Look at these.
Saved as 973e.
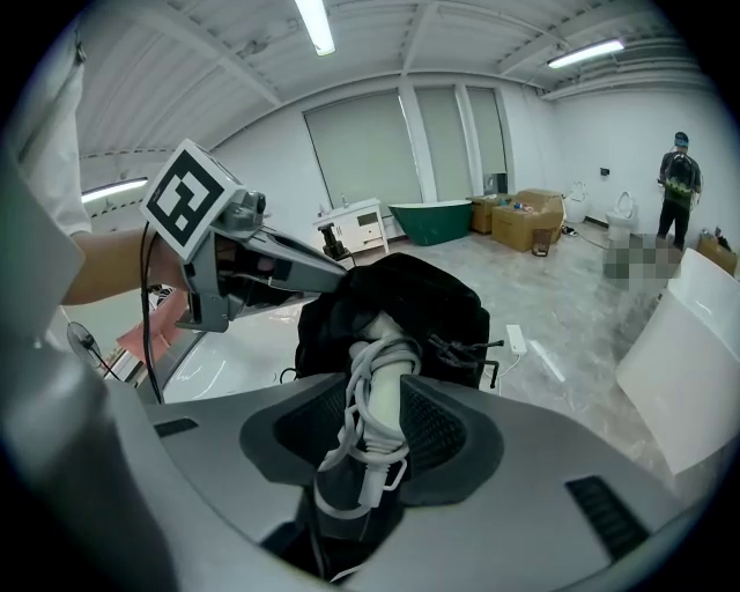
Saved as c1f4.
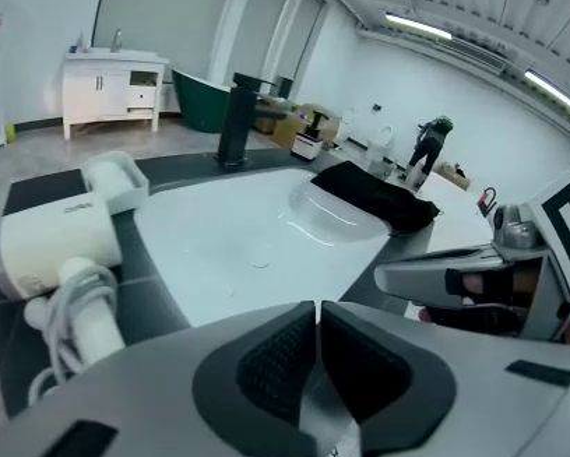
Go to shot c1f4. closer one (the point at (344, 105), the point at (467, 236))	The point at (467, 236).
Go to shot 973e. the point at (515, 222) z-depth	1.7 m.
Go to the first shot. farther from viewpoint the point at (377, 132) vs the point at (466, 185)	The point at (466, 185).
